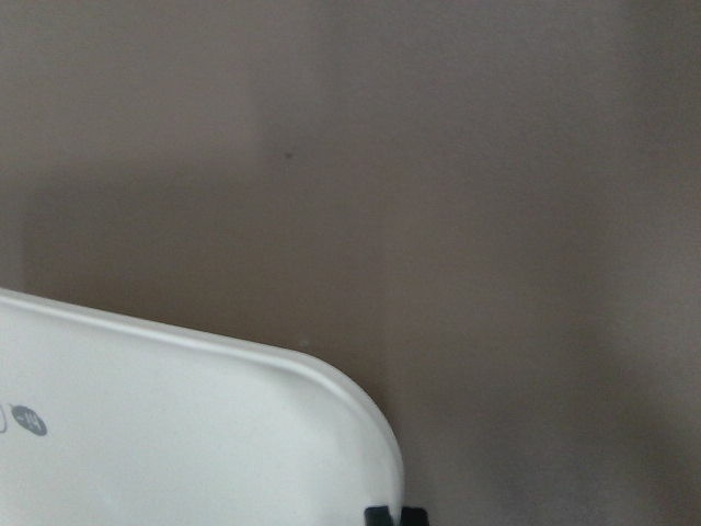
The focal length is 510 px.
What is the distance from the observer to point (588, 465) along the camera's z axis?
0.23 meters

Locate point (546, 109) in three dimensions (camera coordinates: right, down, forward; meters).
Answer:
(0.078, -0.061, 0.204)

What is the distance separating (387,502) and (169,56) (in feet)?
0.73

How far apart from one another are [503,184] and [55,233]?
0.818ft

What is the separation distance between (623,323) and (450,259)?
3.02 inches

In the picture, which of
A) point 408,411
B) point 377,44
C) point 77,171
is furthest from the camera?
point 77,171

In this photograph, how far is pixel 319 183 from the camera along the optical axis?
239 millimetres

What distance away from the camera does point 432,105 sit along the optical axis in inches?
8.52

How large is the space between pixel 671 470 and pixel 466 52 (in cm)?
20.2

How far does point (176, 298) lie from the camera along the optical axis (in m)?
0.28

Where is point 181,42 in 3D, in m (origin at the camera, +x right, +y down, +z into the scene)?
(-0.082, -0.105, 0.243)

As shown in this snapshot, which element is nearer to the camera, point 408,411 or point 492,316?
point 492,316

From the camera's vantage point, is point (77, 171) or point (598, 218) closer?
point (598, 218)

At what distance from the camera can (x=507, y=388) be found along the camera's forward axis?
23.5 cm

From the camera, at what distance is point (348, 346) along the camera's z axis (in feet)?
0.83

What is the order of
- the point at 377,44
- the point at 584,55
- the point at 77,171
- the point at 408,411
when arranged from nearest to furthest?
1. the point at 584,55
2. the point at 377,44
3. the point at 408,411
4. the point at 77,171

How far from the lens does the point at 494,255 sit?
8.78 inches

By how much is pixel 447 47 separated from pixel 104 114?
17.8 centimetres

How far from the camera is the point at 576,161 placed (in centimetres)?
20.5

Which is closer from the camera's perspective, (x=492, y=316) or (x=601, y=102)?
(x=601, y=102)

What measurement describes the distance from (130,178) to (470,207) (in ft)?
0.58

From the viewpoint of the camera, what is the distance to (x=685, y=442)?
21.7 centimetres

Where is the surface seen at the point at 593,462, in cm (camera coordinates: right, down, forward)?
(11.0, 9.2, 23.1)
